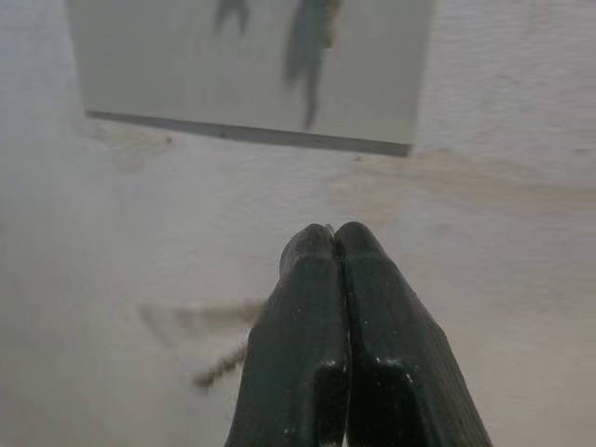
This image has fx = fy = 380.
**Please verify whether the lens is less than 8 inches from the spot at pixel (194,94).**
nope

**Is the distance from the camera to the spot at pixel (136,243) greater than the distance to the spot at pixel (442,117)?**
yep

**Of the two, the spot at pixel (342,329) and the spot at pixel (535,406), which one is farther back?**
spot at pixel (535,406)

